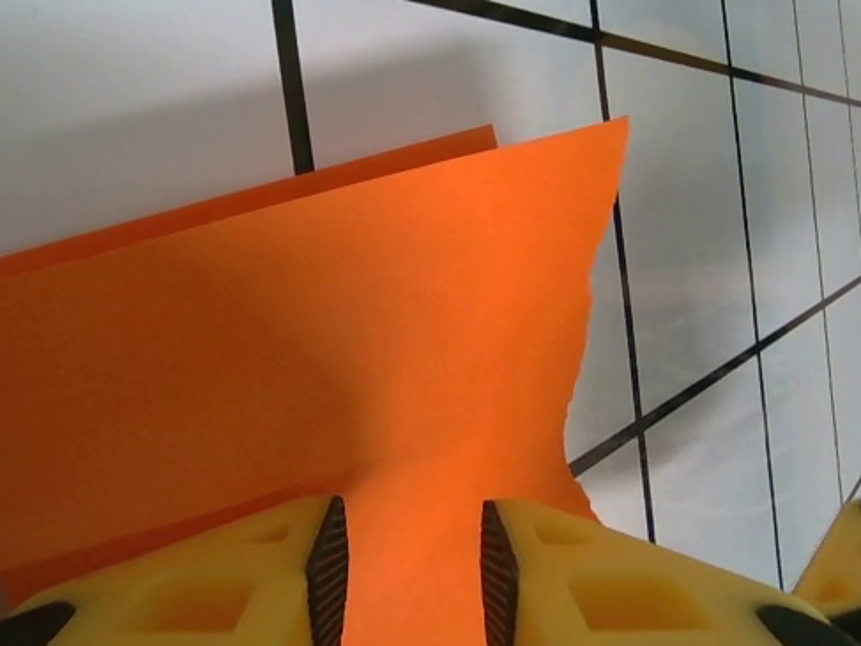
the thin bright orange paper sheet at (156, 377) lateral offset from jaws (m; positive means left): 0.031
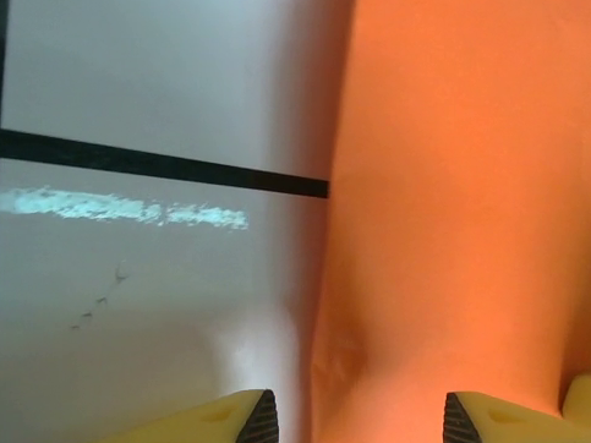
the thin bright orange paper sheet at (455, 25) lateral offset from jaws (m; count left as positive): -0.023
